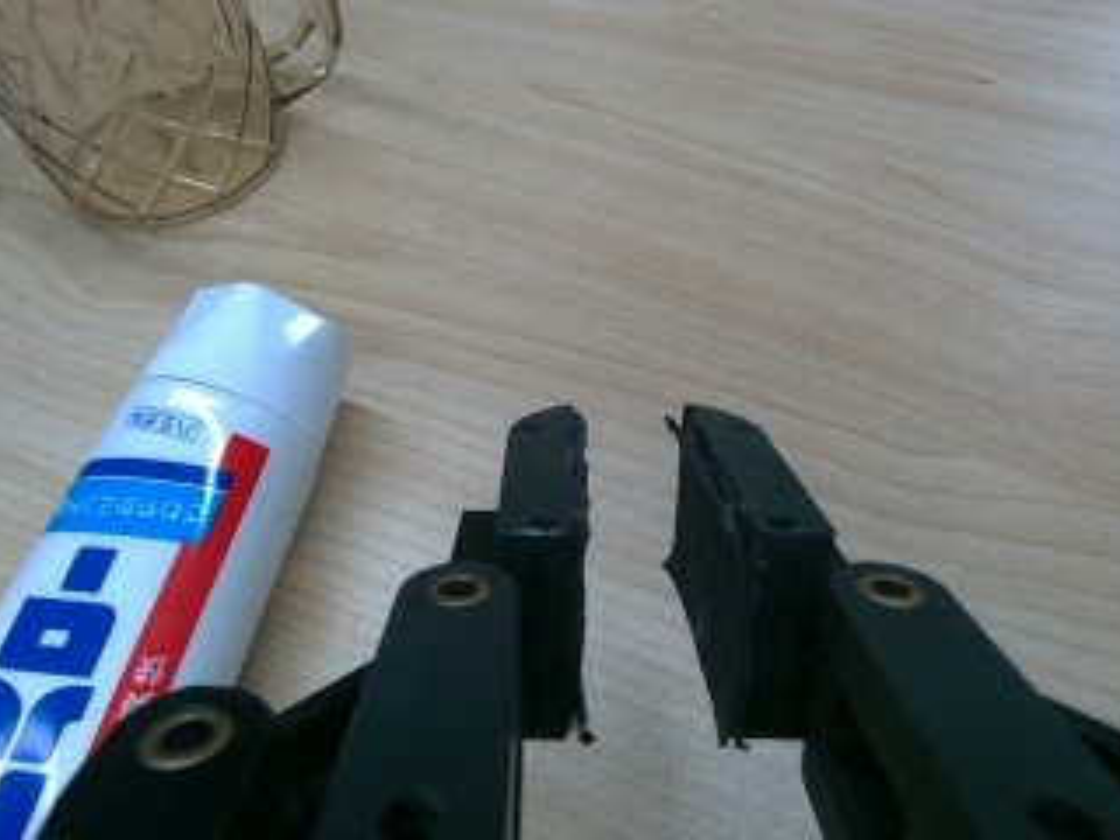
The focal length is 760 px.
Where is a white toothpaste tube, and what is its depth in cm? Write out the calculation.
Position in the image: (124, 621)
Edge pixels: (35, 543), (239, 671)
Size in pixels = √((239 - 35)² + (671 - 543)²) = 241 px
Real size ≈ 4.2 cm
Distance = focal length × real size / size in pixels = 760 × 4.2 / 241 = 13.2 cm
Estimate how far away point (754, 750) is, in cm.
14.1
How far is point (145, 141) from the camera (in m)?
0.204
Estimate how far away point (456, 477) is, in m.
0.174
